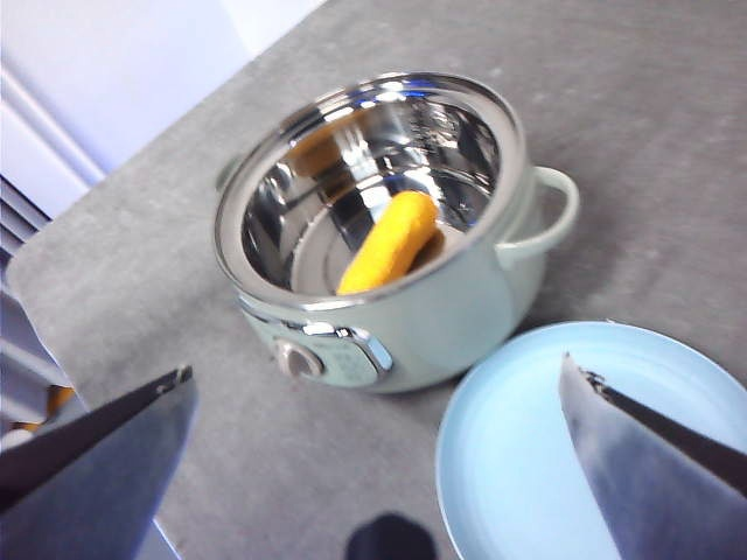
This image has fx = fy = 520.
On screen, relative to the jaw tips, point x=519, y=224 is higher.
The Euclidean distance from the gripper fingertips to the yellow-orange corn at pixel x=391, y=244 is 10.7 inches.
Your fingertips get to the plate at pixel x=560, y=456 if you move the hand 4.6 inches right, 6.5 inches down and 6.6 inches forward.
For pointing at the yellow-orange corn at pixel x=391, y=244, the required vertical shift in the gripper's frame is down.
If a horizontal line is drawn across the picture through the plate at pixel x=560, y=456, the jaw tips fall above it.
